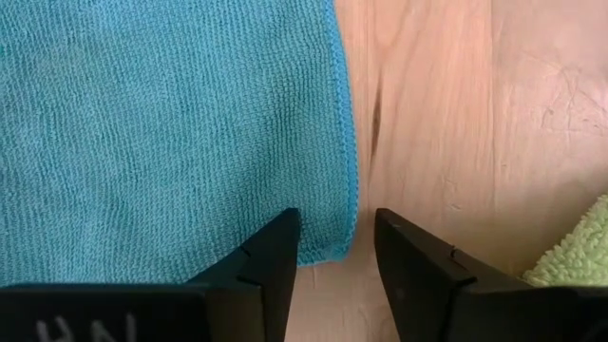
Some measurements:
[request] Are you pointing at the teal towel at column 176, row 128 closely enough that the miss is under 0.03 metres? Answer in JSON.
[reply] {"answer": false}
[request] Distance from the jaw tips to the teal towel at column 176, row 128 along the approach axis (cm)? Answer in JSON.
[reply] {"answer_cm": 0.6}
